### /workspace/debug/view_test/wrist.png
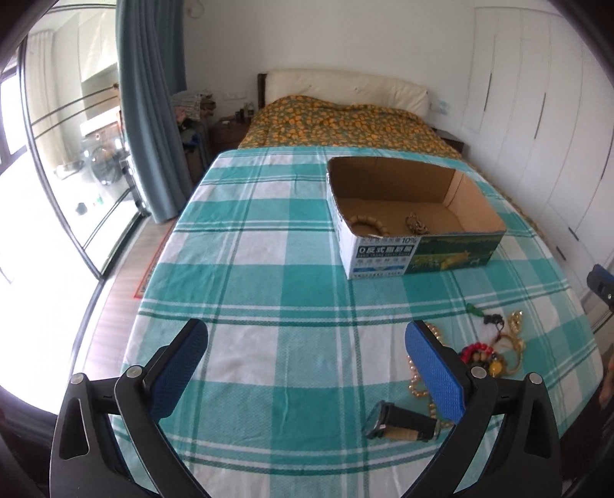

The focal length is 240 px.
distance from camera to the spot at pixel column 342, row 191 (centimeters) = 44
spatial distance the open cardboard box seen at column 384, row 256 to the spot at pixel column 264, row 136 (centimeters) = 162
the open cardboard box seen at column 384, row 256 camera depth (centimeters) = 29
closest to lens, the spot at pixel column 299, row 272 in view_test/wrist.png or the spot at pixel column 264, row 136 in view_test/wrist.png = spot at pixel column 299, row 272 in view_test/wrist.png
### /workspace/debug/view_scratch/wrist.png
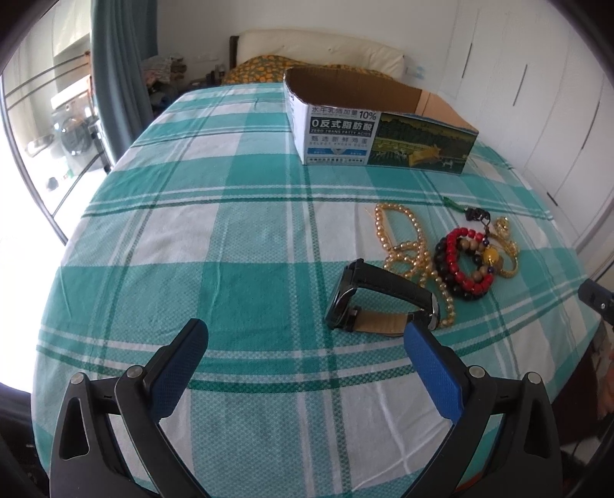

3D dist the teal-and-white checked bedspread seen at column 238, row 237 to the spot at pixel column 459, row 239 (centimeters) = 21
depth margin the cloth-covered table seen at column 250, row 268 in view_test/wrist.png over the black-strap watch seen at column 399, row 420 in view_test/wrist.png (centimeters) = 18
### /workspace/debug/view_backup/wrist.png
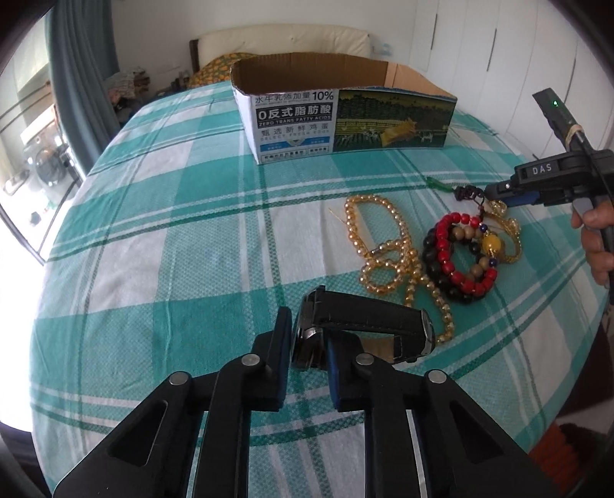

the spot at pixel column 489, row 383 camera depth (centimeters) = 11
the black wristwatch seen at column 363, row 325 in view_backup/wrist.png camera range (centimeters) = 10
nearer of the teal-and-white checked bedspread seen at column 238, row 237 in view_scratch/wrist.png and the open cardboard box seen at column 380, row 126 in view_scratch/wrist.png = teal-and-white checked bedspread
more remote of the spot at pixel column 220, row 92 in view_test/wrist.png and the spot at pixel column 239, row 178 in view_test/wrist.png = spot at pixel column 220, row 92 in view_test/wrist.png
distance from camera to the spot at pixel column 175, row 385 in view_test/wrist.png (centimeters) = 7
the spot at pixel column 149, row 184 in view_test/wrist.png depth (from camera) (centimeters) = 140
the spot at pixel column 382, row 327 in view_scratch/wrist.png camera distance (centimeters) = 15
